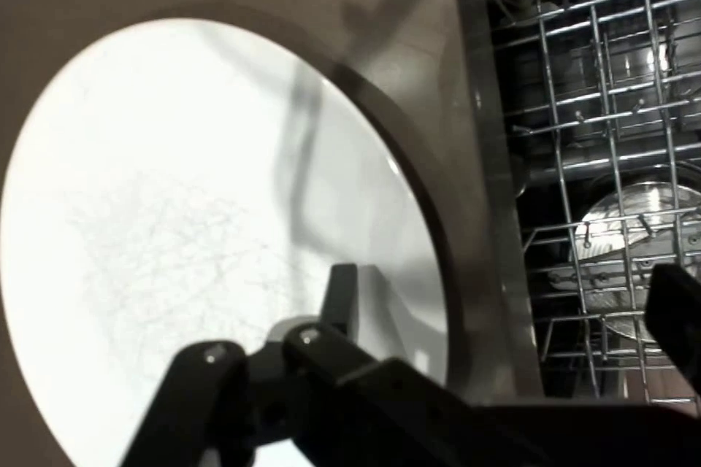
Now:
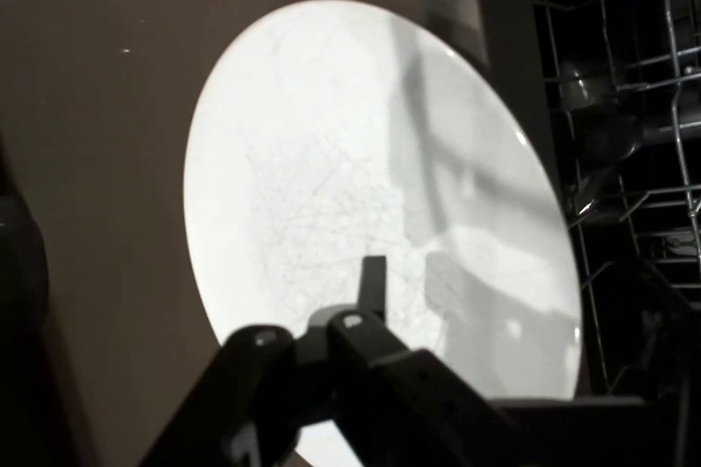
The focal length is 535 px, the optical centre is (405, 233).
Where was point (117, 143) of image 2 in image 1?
out of view
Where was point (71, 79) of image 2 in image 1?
out of view
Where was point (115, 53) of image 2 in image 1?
out of view
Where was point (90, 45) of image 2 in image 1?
out of view
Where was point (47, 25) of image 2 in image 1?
out of view
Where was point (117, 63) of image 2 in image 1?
out of view
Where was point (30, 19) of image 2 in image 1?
out of view
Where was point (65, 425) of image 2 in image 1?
out of view
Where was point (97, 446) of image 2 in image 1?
out of view
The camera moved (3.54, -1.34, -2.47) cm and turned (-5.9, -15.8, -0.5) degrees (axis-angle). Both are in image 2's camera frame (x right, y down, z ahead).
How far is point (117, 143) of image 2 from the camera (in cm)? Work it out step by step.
In image 1: out of view, so can't triangulate
Estimated depth ≈ 33.9 cm
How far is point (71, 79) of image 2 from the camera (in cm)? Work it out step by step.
In image 1: out of view, so can't triangulate
Estimated depth ≈ 36.0 cm
